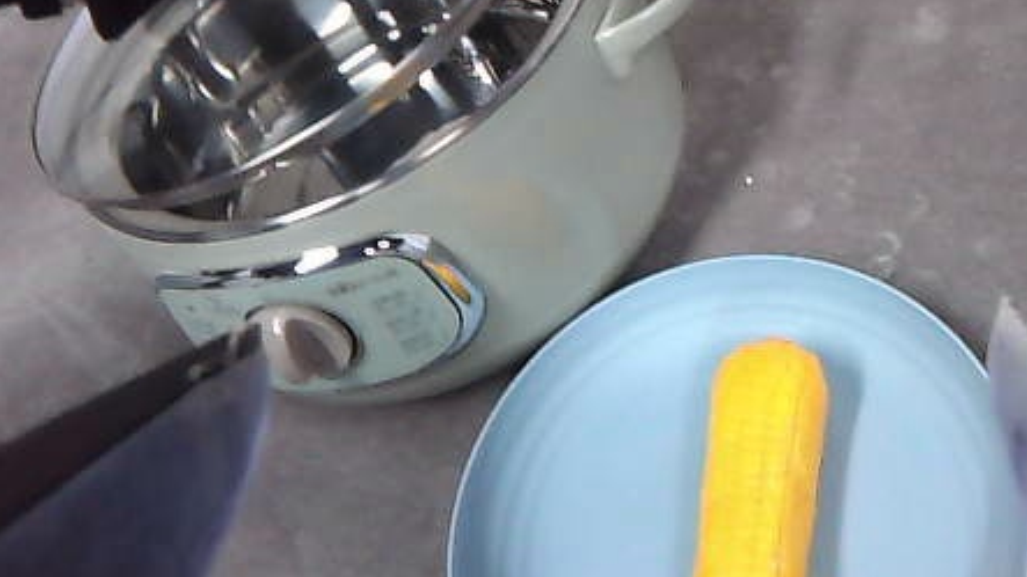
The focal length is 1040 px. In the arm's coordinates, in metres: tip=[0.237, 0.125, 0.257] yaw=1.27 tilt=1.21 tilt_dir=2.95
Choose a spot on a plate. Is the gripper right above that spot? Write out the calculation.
Plate: at (550, 527)
Going straight down, the gripper lands: below the image
Gap right in the image ≈ -0.099 m
Gap up in the image ≈ 0.110 m
Image right, in the arm's axes = (cos(yaw), sin(yaw)) = (cos(1.27), sin(1.27)) = (0.296, 0.955)
Image up, in the arm's axes = (-sin(yaw), cos(yaw)) = (-0.955, 0.296)
Move = gap right · image right + gap up · image up = -0.099 · (0.296, 0.955) + 0.110 · (-0.955, 0.296) = (-0.134, -0.062) m
Goal = tip + move = (0.237, 0.125) + (-0.134, -0.062) = (0.103, 0.063) m
Distance to move = √((-0.134)² + (-0.062)²) = 0.148 m
Lined up (within 0.02 m)? 0.148 ≥ 0.02, so no
